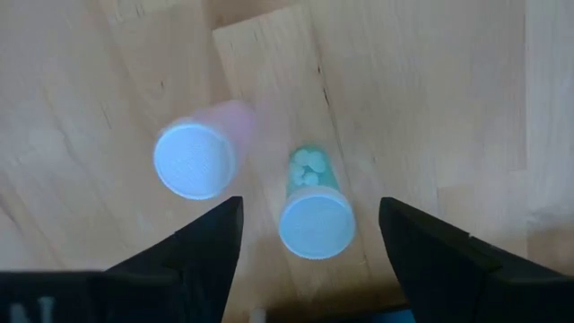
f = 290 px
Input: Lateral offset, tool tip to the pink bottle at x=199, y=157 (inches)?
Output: 1.5 to the left
